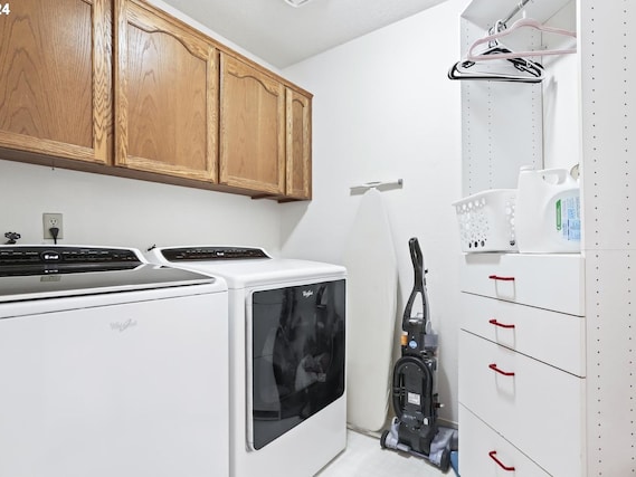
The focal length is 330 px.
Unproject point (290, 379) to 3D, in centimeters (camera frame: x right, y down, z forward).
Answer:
(-14, 69, 161)

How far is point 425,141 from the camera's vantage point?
220 centimetres

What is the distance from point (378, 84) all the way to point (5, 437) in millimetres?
2564

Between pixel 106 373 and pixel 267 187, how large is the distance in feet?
5.20

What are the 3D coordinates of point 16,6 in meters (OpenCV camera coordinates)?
(-1.15, -0.88, 1.25)

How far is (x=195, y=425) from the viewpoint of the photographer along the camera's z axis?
3.94 ft

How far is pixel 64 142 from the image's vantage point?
1.39 m

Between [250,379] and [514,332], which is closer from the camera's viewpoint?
[514,332]

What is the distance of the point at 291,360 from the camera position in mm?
1623

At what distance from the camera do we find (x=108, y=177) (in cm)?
184

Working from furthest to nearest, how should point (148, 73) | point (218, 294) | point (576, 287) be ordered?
point (148, 73) → point (218, 294) → point (576, 287)

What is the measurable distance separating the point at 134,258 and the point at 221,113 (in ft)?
3.27

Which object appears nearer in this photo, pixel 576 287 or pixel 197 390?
pixel 576 287

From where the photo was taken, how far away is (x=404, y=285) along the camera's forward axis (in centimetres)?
229

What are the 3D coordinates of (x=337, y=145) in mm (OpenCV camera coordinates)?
(149, -735, 2612)

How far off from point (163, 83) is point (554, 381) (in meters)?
2.07

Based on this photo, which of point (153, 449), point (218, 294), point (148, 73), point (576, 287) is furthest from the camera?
point (148, 73)

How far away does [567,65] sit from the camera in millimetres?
1493

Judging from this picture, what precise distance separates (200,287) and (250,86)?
155 centimetres

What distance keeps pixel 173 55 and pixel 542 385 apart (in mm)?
2178

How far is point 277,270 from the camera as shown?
5.31ft

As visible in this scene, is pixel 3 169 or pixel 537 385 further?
pixel 3 169

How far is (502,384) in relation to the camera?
120 cm
